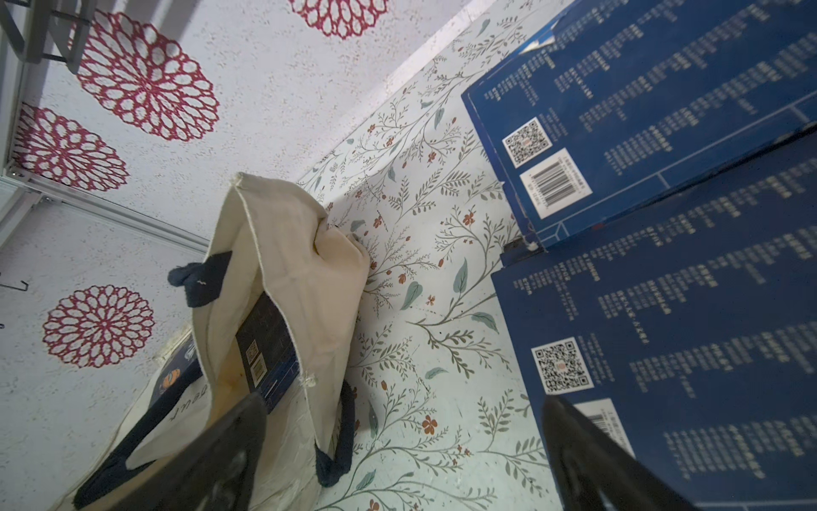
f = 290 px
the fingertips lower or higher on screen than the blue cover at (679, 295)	Lower
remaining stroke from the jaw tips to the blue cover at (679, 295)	5.3 centimetres
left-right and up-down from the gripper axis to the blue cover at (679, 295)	Right: 13.2 centimetres; up: 0.8 centimetres
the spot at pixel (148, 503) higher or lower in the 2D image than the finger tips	Lower
